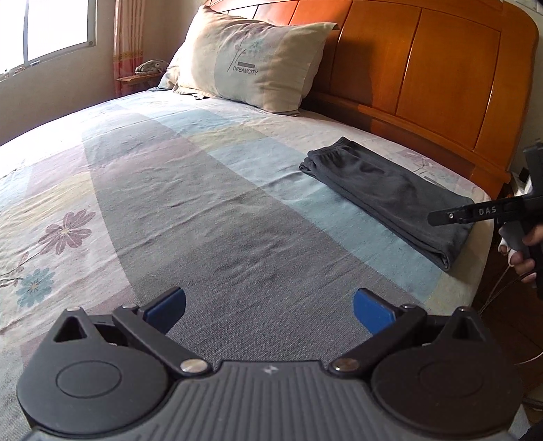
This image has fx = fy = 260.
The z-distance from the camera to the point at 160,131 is 63.3 cm.
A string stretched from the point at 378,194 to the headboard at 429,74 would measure 48.2 cm.
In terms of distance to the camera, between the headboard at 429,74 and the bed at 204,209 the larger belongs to the headboard.
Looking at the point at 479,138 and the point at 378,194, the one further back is the point at 479,138.
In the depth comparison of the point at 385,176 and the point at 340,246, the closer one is the point at 340,246.
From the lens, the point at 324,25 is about 63.9 cm away.
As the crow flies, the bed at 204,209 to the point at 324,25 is 71.6 cm.
